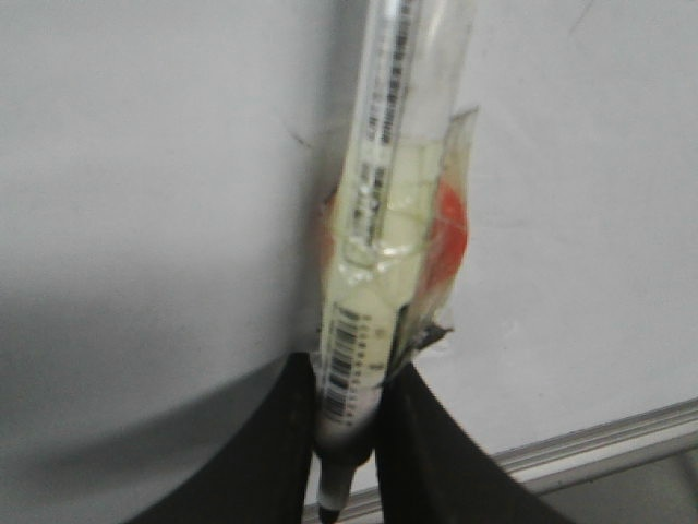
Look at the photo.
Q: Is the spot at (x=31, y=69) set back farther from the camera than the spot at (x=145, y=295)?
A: no
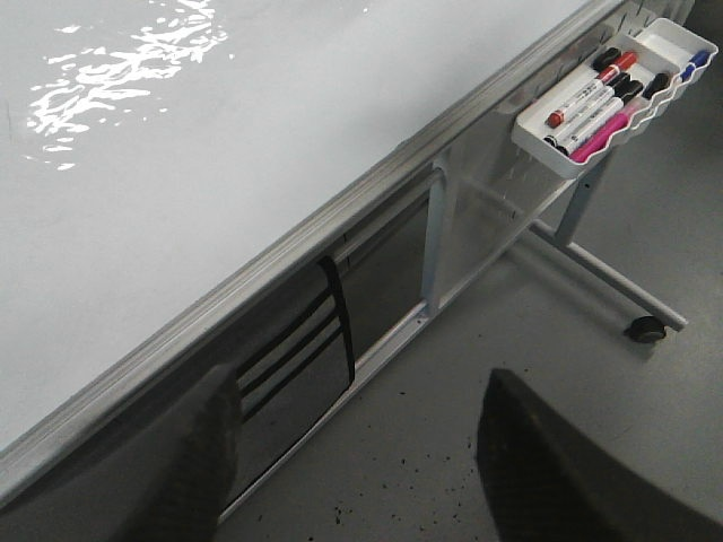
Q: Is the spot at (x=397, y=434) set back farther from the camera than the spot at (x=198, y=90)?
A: yes
